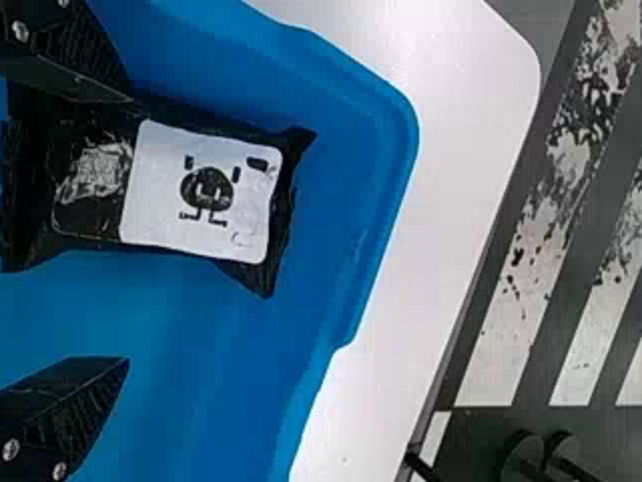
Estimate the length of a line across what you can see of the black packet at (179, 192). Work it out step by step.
Physical span ≈ 12.3 cm
Edges: (3, 175), (293, 203)
Apparent span = √((293 − 3)² + (203 − 175)²) = 291 px
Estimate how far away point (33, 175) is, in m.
0.165
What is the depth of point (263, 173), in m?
0.201
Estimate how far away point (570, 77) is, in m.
1.586
